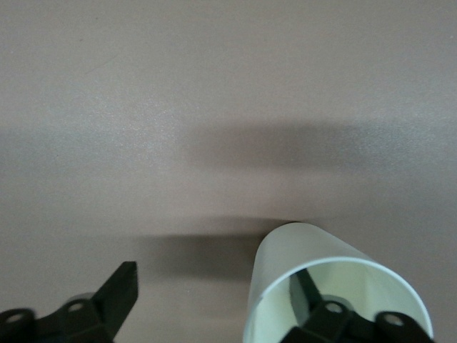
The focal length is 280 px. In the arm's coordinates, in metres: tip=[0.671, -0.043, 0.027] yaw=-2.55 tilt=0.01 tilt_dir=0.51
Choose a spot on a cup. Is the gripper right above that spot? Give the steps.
Cup: pixel (285, 257)
Spot straight below the gripper: (216, 258)
Gap right in the image ≈ 0.036 m
Gap up in the image ≈ 0.026 m
Image right, in the arm's axes = (cos(yaw), sin(yaw)) = (cos(-2.55), sin(-2.55)) = (-0.830, -0.558)
Image up, in the arm's axes = (-sin(yaw), cos(yaw)) = (0.558, -0.830)
Move = gap right * image right + gap up * image up = 0.036 * (-0.830, -0.558) + 0.026 * (0.558, -0.830) = (-0.015, -0.042) m
Target = tip + move = (0.671, -0.043) + (-0.015, -0.042) = (0.656, -0.085) m
Length of the move = sqrt((-0.015)^2 + (-0.042)^2) = 0.045 m
Lined up (within 0.02 m)? 0.045 >= 0.02, so no
